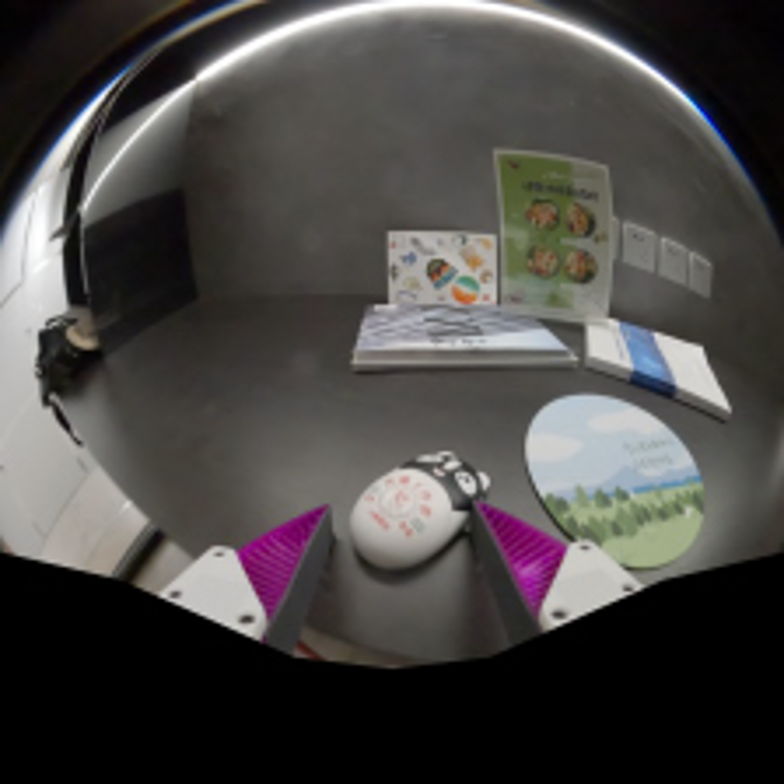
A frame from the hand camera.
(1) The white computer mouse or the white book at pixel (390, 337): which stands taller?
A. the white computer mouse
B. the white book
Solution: A. the white computer mouse
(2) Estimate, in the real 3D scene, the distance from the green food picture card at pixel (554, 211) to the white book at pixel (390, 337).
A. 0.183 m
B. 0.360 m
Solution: B. 0.360 m
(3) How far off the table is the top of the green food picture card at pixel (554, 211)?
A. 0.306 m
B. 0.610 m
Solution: A. 0.306 m
